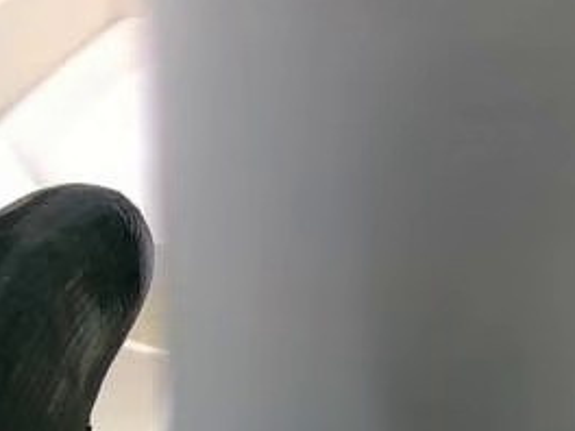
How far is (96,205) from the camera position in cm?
8.5

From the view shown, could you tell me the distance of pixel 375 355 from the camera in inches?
2.71

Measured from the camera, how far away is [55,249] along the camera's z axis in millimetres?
77

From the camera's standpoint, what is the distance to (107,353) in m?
0.08

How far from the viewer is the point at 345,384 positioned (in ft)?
0.23

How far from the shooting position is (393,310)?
0.07 metres

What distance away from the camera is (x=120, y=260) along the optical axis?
8.3 centimetres

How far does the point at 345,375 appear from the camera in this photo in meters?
0.07

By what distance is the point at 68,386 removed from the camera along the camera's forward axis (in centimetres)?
7.6
